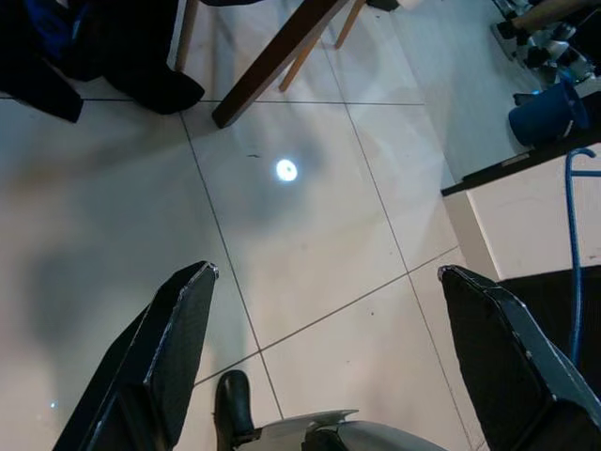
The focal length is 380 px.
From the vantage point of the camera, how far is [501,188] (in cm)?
128.3

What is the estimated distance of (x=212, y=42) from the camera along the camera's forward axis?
927 mm

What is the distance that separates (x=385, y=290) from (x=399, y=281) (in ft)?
0.256

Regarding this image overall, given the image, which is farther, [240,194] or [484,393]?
[240,194]

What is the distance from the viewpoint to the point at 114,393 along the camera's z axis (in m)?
0.064

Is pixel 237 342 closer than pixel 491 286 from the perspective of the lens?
No

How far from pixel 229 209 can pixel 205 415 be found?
0.420 meters

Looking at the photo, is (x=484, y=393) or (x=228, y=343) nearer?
(x=484, y=393)

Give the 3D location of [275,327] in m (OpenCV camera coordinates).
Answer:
(-0.043, 0.248, 0.851)

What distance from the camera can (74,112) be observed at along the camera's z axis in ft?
2.324

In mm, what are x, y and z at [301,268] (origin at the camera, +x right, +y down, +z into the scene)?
(18, 125, 937)

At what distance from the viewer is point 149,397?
68 millimetres

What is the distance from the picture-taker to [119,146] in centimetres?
75.3

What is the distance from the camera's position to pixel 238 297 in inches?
31.93

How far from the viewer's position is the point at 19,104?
0.655 meters

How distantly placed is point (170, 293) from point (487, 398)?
0.075m

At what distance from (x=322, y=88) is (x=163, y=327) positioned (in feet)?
3.739

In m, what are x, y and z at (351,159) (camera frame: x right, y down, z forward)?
(0.173, -0.177, 1.146)

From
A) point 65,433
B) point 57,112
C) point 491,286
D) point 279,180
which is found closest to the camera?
point 65,433

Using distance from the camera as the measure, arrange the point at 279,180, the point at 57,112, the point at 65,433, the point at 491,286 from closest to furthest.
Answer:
the point at 65,433, the point at 491,286, the point at 57,112, the point at 279,180

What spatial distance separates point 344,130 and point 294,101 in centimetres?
19.5

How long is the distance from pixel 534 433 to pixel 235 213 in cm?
81.3

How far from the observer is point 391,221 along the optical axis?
120.3 cm
